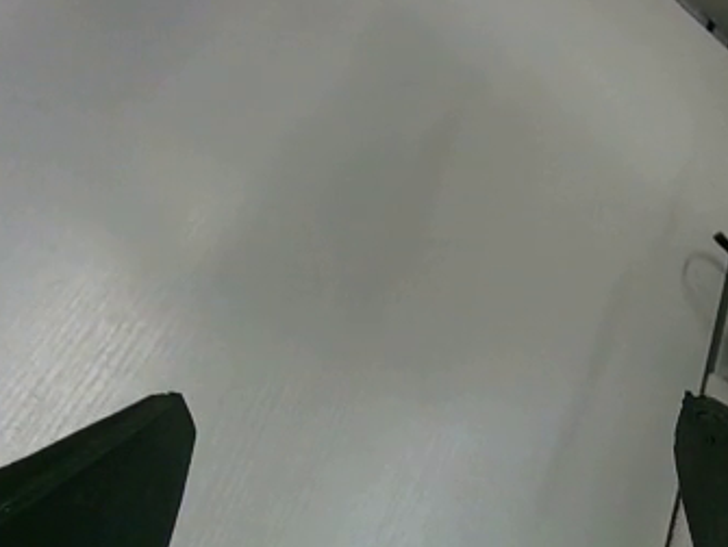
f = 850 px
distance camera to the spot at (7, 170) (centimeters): 42.1
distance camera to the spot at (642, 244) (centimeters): 60.2
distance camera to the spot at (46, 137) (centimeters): 43.6
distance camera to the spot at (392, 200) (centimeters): 51.5
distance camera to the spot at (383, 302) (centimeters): 48.7
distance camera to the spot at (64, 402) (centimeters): 39.5
